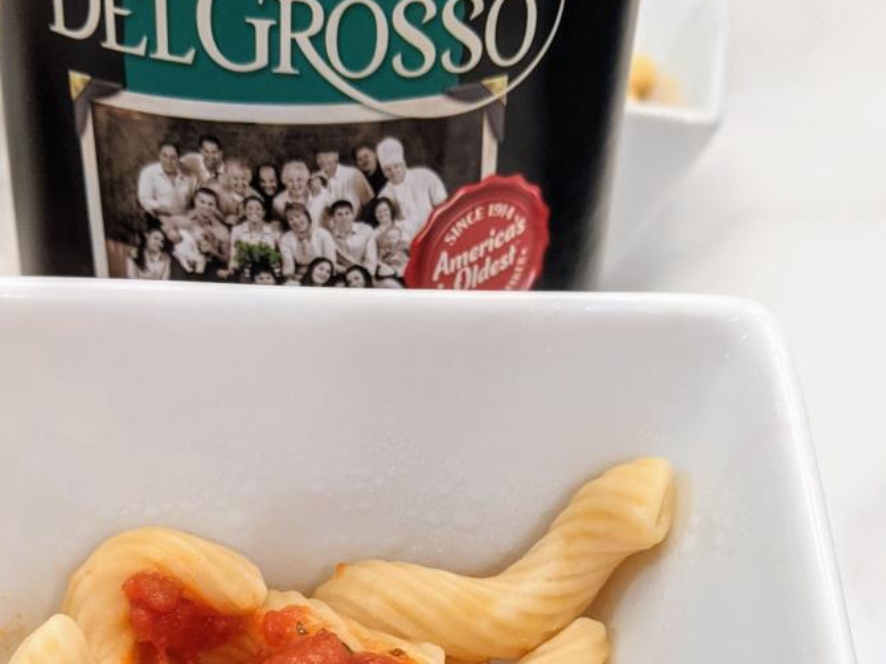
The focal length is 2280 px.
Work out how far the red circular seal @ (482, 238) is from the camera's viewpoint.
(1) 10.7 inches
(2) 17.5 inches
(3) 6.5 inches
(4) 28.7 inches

1

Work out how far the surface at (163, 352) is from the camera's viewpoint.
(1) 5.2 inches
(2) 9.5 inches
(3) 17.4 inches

2

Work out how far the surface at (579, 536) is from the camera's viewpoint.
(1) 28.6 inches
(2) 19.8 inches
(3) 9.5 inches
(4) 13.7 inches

3

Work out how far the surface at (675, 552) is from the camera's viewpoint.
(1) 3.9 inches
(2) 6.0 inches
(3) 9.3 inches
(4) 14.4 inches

3

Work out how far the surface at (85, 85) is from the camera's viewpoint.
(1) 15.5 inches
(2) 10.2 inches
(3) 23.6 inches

2

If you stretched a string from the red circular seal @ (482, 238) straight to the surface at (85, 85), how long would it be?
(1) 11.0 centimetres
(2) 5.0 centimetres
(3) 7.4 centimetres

2

